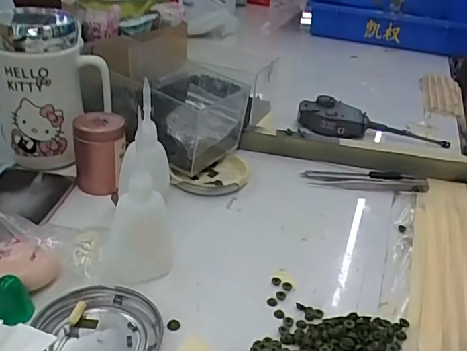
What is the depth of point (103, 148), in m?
0.42
